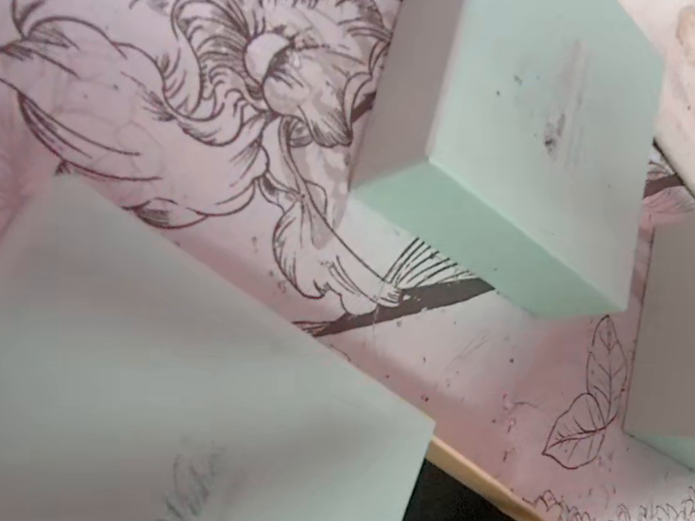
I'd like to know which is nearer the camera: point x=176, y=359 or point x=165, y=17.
point x=176, y=359

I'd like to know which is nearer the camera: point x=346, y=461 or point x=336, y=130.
point x=346, y=461

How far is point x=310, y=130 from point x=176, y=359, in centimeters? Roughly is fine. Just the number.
8

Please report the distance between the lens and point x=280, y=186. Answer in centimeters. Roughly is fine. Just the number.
17

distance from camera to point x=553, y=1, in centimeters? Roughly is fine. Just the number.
19

